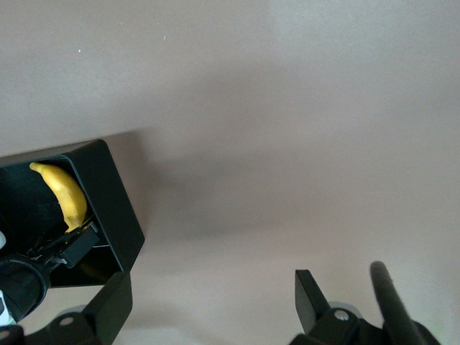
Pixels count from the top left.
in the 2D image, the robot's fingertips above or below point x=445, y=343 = above
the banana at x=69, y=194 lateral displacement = 25.4 centimeters left
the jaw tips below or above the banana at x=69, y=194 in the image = below
